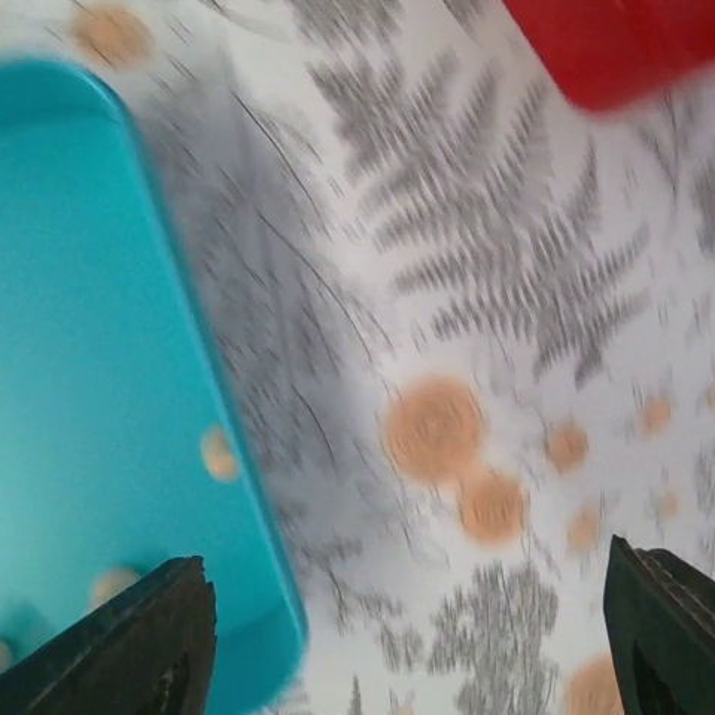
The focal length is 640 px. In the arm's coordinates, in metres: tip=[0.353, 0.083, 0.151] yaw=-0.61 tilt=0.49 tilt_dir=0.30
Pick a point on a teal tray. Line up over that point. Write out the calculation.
Teal tray: pixel (2, 395)
Spot straight below the gripper: (307, 433)
Error right in the picture ~ -0.098 m
Error up in the picture ~ 0.018 m
Picture right, in the arm's axes = (cos(yaw), sin(yaw)) = (cos(-0.61), sin(-0.61)) = (0.820, -0.573)
Picture up, in the arm's axes = (-sin(yaw), cos(yaw)) = (0.573, 0.820)
Move = error right * picture right + error up * picture up = -0.098 * (0.820, -0.573) + 0.018 * (0.573, 0.820) = (-0.070, 0.071) m
New position = tip + move = (0.353, 0.083) + (-0.070, 0.071) = (0.283, 0.154) m
Distance to move = sqrt((-0.070)**2 + 0.071**2) = 0.100 m
Lined up before moving (within 0.02 m)? 0.100 >= 0.02, so no
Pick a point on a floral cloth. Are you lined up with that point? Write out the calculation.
Floral cloth: pixel (651, 323)
Spot straight below the gripper: (307, 433)
Error right in the picture ~ 0.145 m
Error up in the picture ~ 0.038 m
Picture right, in the arm's axes = (cos(yaw), sin(yaw)) = (cos(-0.61), sin(-0.61)) = (0.820, -0.573)
Picture up, in the arm's axes = (-sin(yaw), cos(yaw)) = (0.573, 0.820)
Move = error right * picture right + error up * picture up = 0.145 * (0.820, -0.573) + 0.038 * (0.573, 0.820) = (0.141, -0.052) m
New position = tip + move = (0.353, 0.083) + (0.141, -0.052) = (0.494, 0.031) m
Distance to move = sqrt(0.141**2 + (-0.052)**2) = 0.150 m
Lined up (within 0.02 m)? 0.150 >= 0.02, so no
